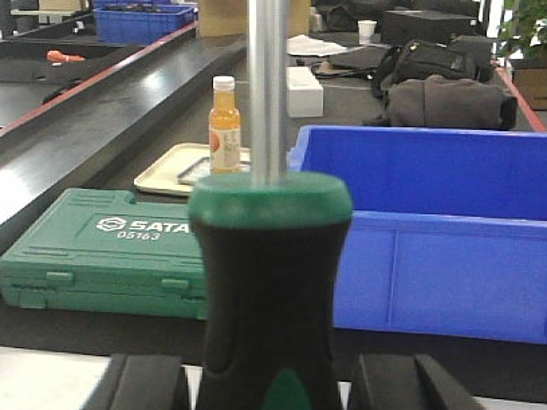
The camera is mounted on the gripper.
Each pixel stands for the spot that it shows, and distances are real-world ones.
The estimated distance from the spot at pixel column 52, row 158 to the spot at pixel column 172, row 394 is one thousand three hundred forty-six millimetres.
Looking at the spot at pixel column 292, row 249 and the spot at pixel column 417, row 278, the one further back is the spot at pixel column 417, row 278.
From the look of it, the spot at pixel column 440, row 24 is two thousand three hundred forty-three millimetres from the camera.
